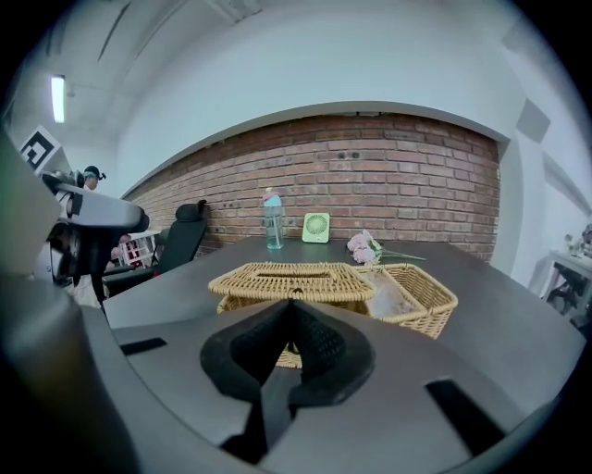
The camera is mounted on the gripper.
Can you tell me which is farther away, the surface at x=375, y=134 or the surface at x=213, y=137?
surface at x=213, y=137
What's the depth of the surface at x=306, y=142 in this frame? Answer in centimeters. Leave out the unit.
69.1
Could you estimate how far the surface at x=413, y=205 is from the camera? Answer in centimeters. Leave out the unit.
59.8
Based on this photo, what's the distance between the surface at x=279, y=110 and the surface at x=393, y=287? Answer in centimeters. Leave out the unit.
82.7
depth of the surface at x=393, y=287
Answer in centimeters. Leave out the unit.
17.4
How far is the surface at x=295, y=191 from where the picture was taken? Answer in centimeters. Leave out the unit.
77.1
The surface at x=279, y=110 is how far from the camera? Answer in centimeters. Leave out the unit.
56.4
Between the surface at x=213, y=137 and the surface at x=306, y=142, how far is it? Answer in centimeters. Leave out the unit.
61.6
